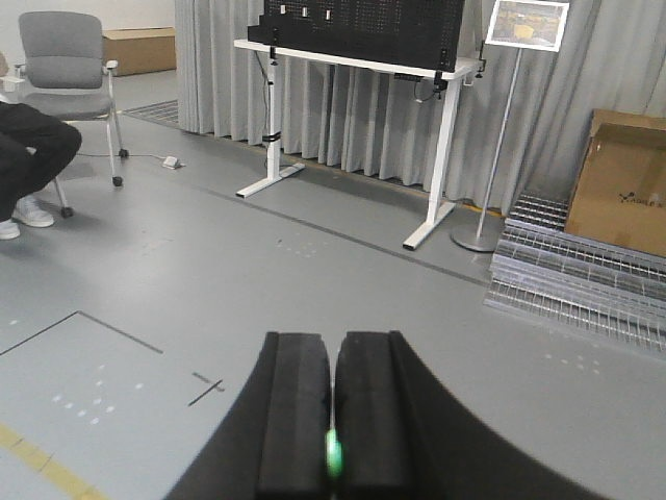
Q: is the camera less than 70 centimetres away from the surface at column 211, row 358
Yes or no?
A: no
Q: Is the surface at column 52, row 259 further back in the scene than the surface at column 9, row 426? Yes or no?
A: yes
Q: the depth at the surface at column 366, row 223?
A: 270 centimetres
Q: the surface at column 120, row 371 further from lens than the surface at column 271, row 143
Yes or no?
A: no
Q: i need the depth for the surface at column 355, row 411
A: 9 centimetres
Q: Find the distance between the surface at column 52, row 259 and the surface at column 211, row 358.
A: 96 centimetres
Q: What distance separates the surface at column 366, row 223 from the surface at column 271, row 143?
A: 77 centimetres
